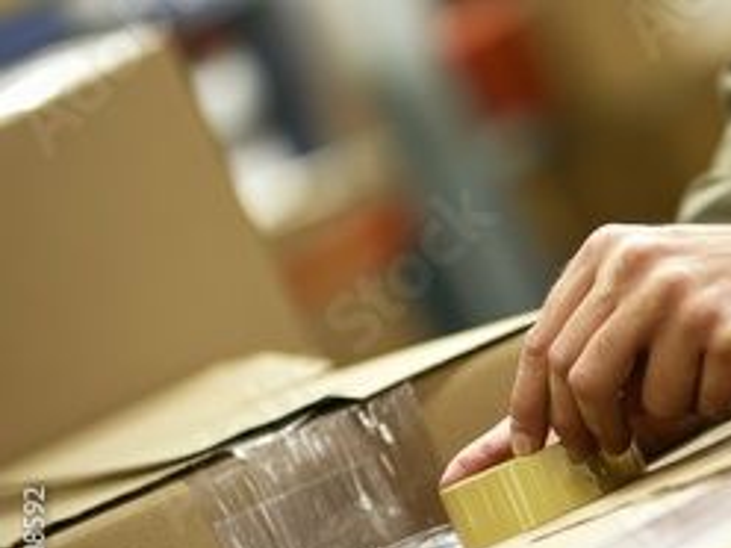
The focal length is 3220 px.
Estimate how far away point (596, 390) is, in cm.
136.0
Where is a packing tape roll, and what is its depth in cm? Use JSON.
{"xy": [532, 493], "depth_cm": 138.4}
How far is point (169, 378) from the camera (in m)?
1.741
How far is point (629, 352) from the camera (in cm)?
135.9
